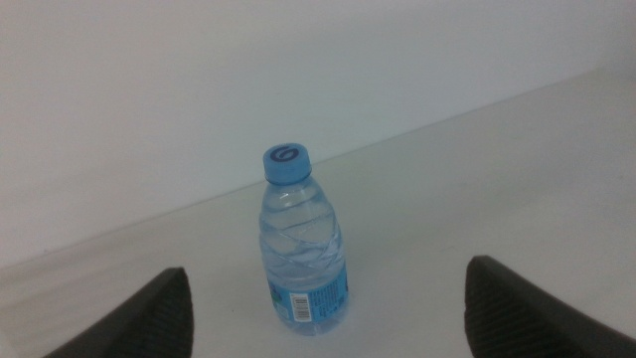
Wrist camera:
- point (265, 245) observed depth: 34.0 cm
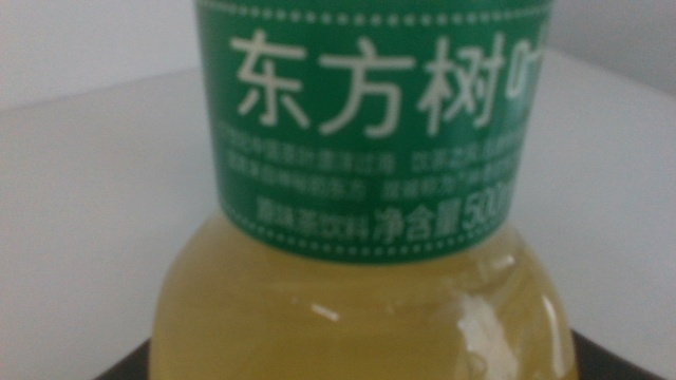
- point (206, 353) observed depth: 9.0 cm
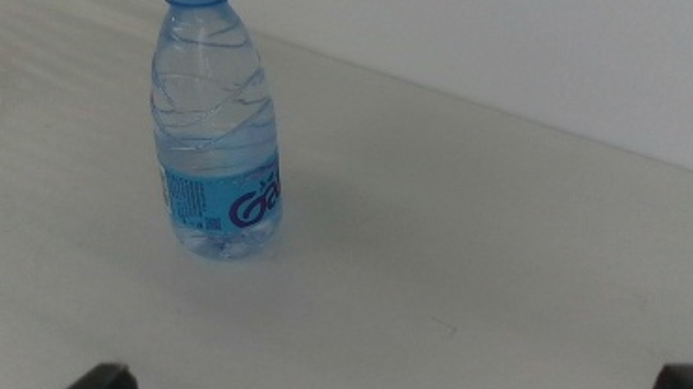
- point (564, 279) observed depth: 47.4 cm
